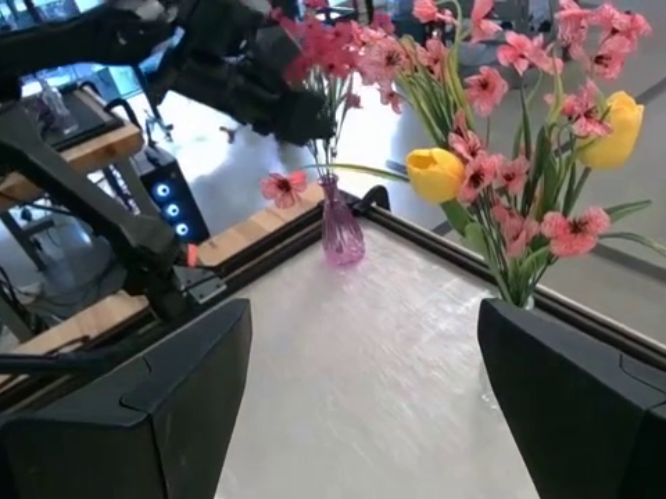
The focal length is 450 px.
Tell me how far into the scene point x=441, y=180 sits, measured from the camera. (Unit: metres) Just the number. 0.278
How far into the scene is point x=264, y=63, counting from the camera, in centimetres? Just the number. 44.7
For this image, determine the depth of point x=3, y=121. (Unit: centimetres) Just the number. 53.3
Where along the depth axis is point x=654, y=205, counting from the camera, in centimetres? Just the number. 196.3
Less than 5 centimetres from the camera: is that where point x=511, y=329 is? Nope
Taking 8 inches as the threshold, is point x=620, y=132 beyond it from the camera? Yep
